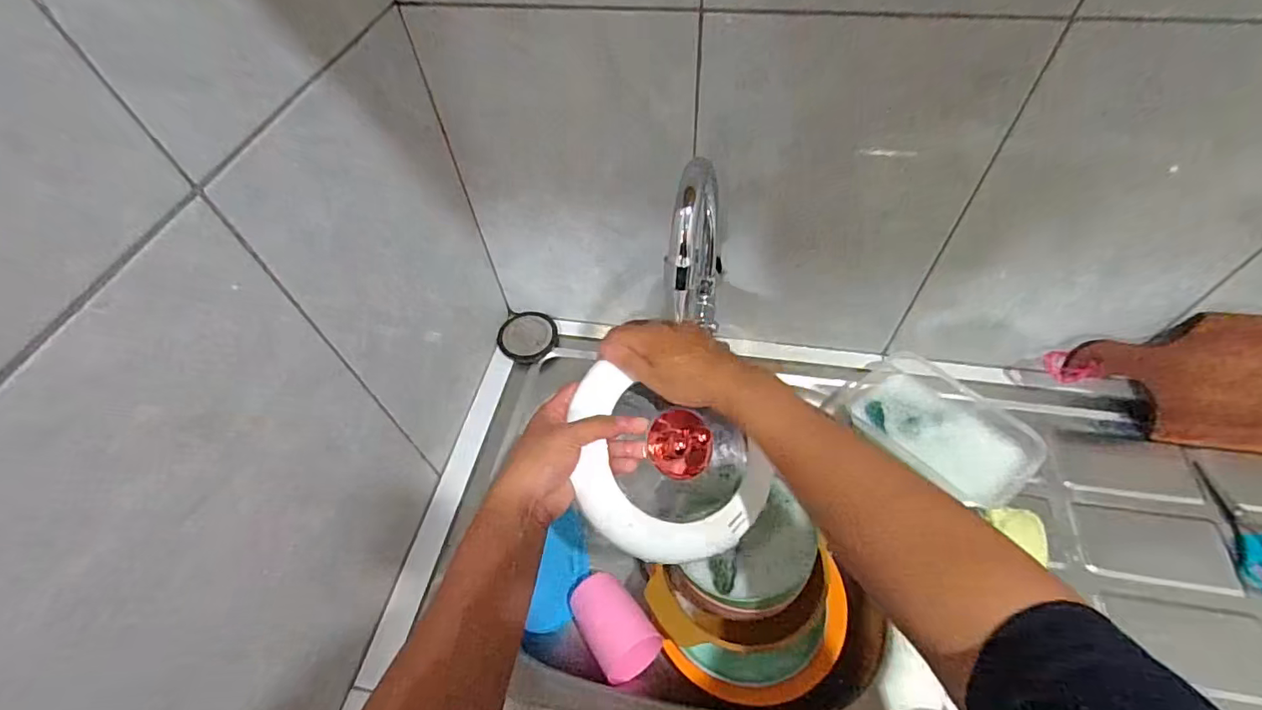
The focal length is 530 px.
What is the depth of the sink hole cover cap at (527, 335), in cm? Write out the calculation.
Opposite edges: (495, 338), (559, 338)
True size ≈ 8.5 cm
Size in pixels = 559 - 495 = 64 px
Depth = focal length · true size / size in pixels = 530 · 8.5 / 64 = 70.4 cm
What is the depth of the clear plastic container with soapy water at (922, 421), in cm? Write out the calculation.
Opposite edges: (860, 377), (1024, 489)
True size ≈ 21.7 cm
Size in pixels = √((1024 - 860)² + (489 - 377)²) = 199 px
Depth = focal length · true size / size in pixels = 530 · 21.7 / 199 = 57.8 cm
